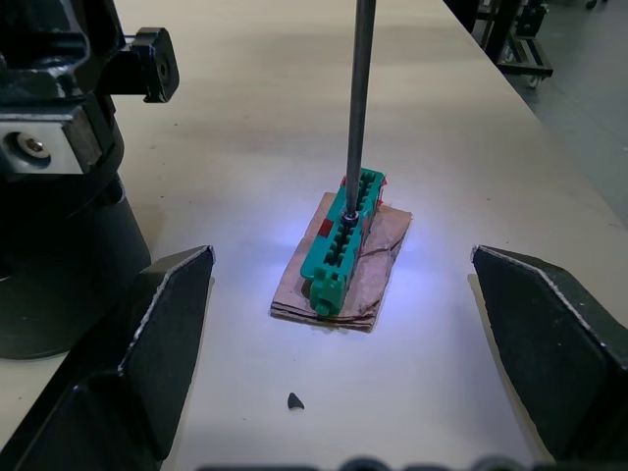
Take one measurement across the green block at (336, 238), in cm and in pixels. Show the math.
Actual span: about 1.2 cm
Endpoints: (319, 232), (360, 248)
Span in pixels = sqrt((360 - 319)^2 + (248 - 232)^2) = 44 px
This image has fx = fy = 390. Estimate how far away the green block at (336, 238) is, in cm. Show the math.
Distance from the camera = focal length * actual span / span in pixels = 390 * 1.2 / 44 = 10.6 cm
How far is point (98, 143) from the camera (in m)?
0.065
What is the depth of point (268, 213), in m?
0.138
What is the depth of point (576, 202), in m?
0.142
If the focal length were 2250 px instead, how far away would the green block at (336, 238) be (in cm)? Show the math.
Distance from the camera = focal length * actual span / span in pixels = 2250 * 1.2 / 44 = 61.4 cm
